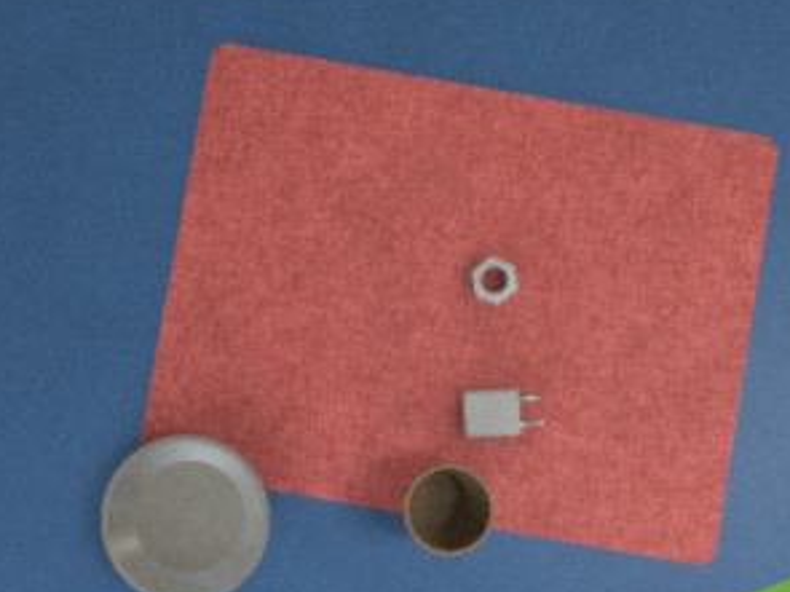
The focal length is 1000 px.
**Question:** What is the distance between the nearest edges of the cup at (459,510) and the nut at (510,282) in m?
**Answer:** 0.127 m.

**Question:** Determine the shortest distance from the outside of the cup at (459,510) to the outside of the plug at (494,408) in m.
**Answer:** 0.026 m.

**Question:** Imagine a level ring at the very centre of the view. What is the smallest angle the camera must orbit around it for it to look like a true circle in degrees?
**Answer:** 5°.

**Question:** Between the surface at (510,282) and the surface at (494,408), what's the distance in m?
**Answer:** 0.097 m.

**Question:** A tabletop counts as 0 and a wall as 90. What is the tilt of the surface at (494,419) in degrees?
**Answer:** 2°.

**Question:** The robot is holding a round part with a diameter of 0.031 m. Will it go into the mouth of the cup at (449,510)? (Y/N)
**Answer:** Y.

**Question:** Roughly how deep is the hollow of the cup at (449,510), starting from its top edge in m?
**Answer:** 0.057 m.

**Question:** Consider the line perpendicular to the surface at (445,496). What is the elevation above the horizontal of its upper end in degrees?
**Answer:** 90°.

